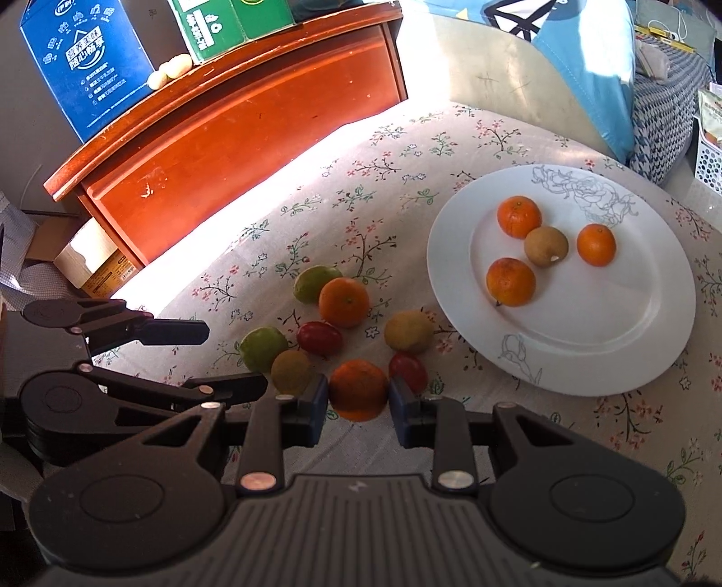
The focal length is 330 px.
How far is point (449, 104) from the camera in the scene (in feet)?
1.209

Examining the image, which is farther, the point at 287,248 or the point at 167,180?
the point at 167,180

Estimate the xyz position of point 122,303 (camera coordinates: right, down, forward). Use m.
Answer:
(-0.164, 0.000, 0.196)

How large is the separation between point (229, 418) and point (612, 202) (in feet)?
0.961

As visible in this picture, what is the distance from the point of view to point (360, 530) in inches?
1.74

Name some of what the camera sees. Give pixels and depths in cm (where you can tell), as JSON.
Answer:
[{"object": "flowered cloth", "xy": [370, 181], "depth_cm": 32.3}, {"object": "orange", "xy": [358, 389], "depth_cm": 13.6}, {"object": "white plate", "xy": [632, 352], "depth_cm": 14.3}, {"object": "small red fruit", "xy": [409, 371]}]

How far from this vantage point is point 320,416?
0.107 meters

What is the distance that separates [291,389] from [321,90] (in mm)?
362

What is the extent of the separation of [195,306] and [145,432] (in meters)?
0.237

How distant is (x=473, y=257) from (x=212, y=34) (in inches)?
13.23

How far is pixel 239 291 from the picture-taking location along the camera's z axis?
0.277 meters

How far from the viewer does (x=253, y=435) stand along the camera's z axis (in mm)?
73

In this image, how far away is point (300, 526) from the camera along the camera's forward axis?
0.045 metres

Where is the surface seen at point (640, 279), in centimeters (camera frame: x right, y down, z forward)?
(19.4, -1.6, 16.8)

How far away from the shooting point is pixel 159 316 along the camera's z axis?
28.9cm

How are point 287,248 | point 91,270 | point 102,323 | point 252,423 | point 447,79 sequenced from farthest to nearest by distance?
point 91,270 → point 447,79 → point 287,248 → point 102,323 → point 252,423

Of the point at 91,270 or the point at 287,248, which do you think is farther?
the point at 91,270

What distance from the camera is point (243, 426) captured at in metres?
0.086
